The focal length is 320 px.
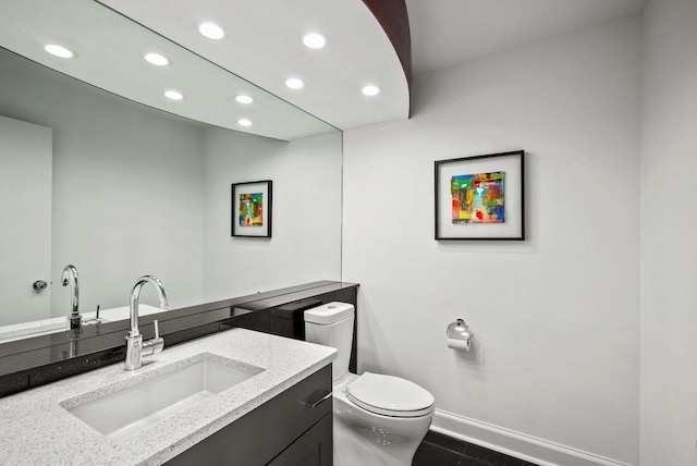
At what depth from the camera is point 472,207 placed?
6.93ft

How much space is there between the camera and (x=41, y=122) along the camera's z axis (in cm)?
113

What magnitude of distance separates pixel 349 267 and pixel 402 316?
0.58 meters

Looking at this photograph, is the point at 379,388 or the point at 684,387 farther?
the point at 379,388

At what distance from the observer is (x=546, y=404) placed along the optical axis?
76.2 inches

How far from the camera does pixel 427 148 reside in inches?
90.7

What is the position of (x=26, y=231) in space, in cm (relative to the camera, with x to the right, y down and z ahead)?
(-111, -1, 110)

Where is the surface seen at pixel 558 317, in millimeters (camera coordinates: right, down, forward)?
(1253, 505, 1909)

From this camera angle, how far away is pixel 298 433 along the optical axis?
1.11 meters

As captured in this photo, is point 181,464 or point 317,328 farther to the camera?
point 317,328

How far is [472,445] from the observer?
2088 mm

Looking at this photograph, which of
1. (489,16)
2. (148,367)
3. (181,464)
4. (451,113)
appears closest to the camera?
(181,464)

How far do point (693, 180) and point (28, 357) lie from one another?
241 cm

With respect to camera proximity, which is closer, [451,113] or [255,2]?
[255,2]

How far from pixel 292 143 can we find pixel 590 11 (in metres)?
1.92

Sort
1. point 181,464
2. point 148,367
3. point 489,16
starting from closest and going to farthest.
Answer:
point 181,464, point 148,367, point 489,16

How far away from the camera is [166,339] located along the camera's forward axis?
51.3 inches

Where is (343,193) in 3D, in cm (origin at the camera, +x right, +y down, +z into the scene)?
(-4, -33, 266)

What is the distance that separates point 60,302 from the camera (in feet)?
3.90

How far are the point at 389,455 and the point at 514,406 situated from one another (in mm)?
892

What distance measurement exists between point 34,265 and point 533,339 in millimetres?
2455

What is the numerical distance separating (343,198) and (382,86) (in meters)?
1.00

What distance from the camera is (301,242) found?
2.45 metres
